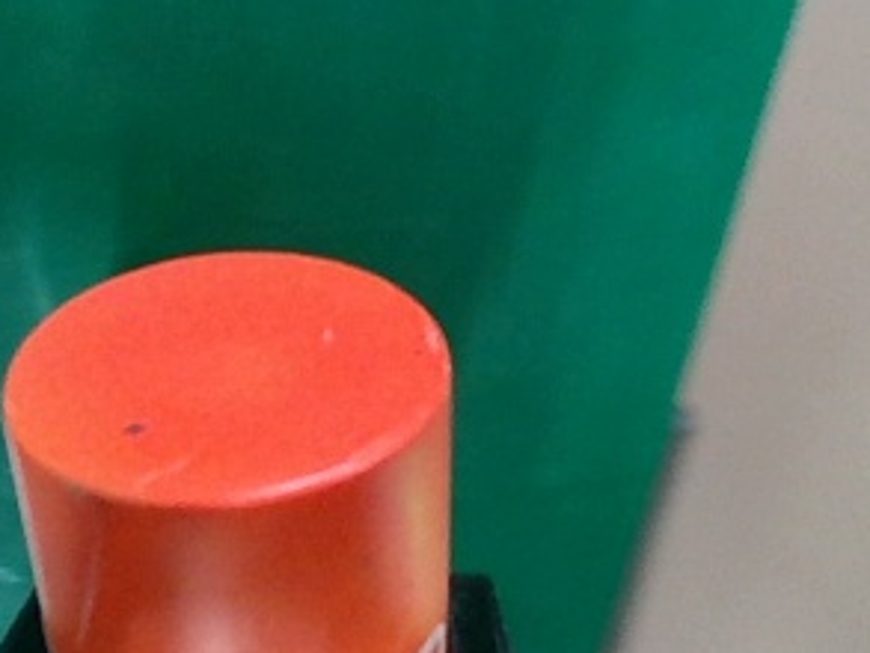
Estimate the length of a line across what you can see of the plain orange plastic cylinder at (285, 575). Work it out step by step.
True size ~ 4.2 cm
Endpoints: (37, 575), (446, 575)
Apparent size = 446 - 37 = 409 px
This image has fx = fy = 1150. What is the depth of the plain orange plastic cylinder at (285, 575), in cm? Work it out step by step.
Distance from the camera = focal length * true size / apparent size = 1150 * 4.2 / 409 = 11.8 cm
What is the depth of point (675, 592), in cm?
31.9
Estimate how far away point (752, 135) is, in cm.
19.1
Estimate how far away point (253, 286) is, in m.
0.132
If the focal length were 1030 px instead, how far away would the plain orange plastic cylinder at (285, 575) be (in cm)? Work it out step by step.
Distance from the camera = focal length * true size / apparent size = 1030 * 4.2 / 409 = 10.6 cm
